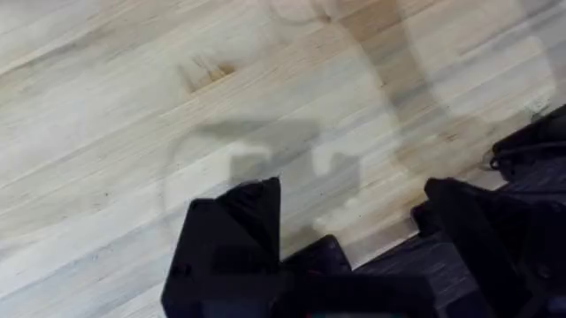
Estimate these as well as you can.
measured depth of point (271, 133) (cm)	49
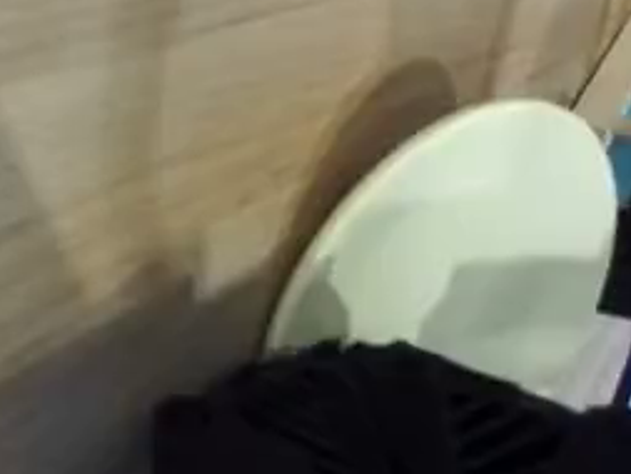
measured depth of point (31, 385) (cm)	13
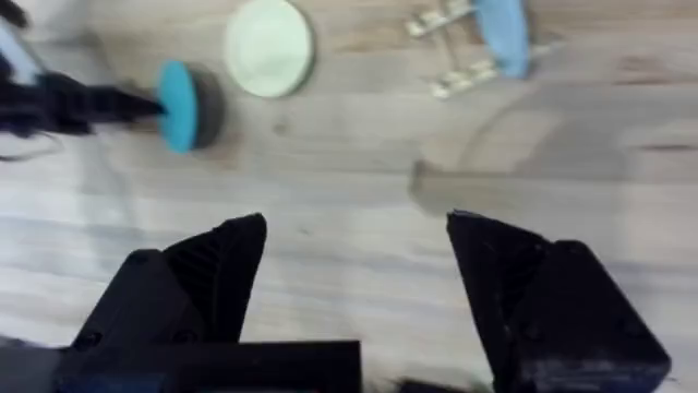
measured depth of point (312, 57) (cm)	47
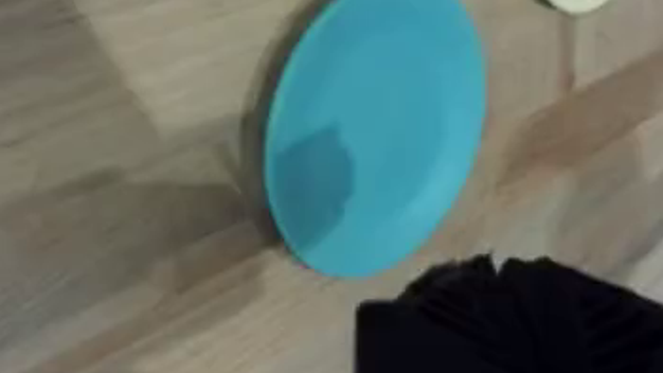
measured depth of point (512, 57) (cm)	31
